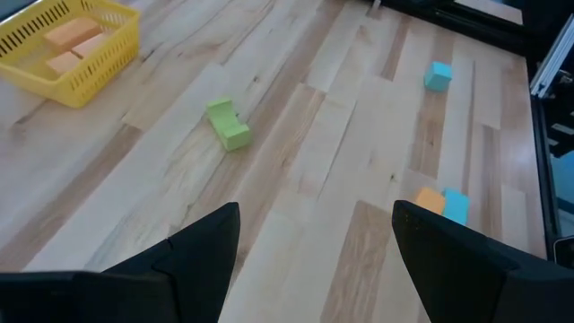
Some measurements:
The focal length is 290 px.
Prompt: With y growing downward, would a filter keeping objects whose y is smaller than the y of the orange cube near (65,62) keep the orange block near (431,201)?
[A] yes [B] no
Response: B

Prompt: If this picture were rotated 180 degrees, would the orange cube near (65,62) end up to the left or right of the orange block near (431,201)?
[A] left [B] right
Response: B

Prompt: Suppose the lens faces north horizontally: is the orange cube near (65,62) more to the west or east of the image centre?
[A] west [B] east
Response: A

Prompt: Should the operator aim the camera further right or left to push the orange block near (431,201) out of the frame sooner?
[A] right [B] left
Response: B

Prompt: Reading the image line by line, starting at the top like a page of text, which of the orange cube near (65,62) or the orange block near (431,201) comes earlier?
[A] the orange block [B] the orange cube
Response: B

